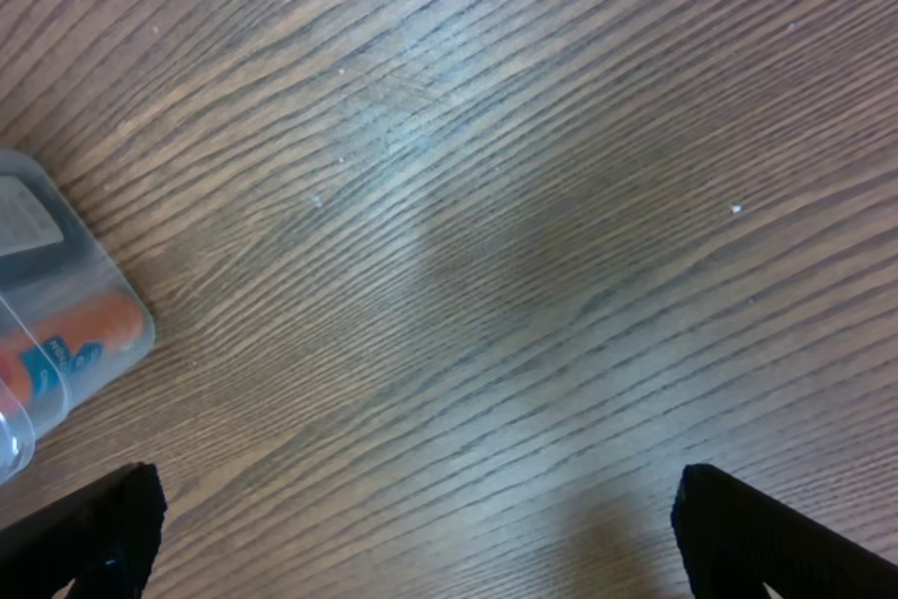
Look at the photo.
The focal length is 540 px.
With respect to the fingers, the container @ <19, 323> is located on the left.
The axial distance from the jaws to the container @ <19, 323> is 9.8 cm.
